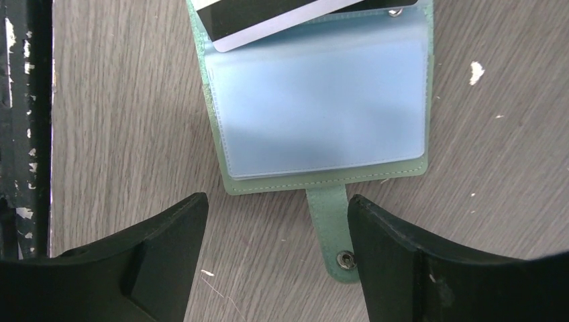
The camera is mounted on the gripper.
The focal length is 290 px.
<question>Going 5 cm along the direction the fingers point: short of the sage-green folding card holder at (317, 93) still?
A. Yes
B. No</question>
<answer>B.</answer>
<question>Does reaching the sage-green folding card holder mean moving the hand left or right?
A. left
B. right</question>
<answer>B.</answer>
